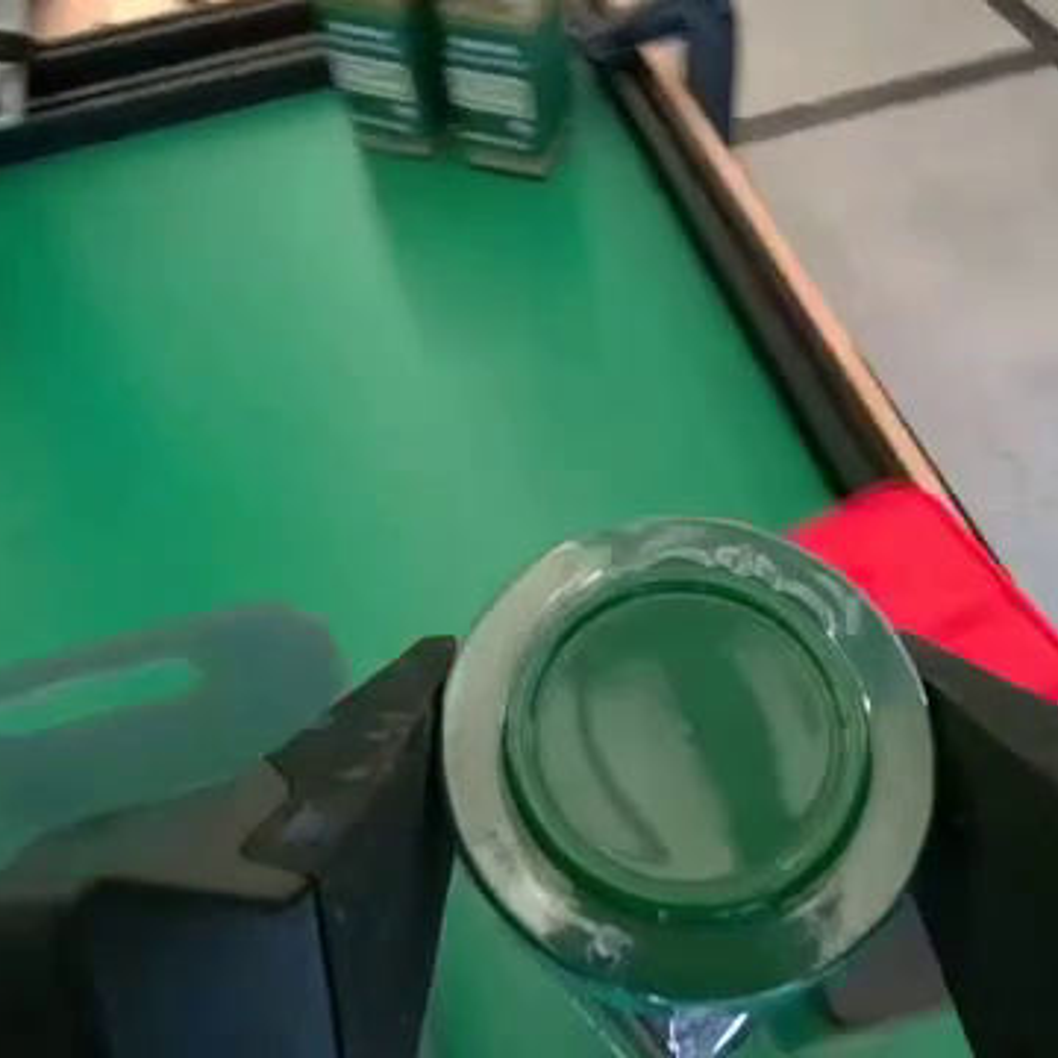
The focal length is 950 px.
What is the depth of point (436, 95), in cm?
43.1
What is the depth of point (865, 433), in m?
0.331
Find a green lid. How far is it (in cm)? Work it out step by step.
Position in the image: (686, 724)
Endpoints: (445, 762), (930, 762)
Size in pixels = 930 − 445 = 485 px
Actual size ≈ 4.3 cm
Distance from the camera = focal length × actual size / size in pixels = 950 × 4.3 / 485 = 8.4 cm
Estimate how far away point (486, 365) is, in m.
0.383
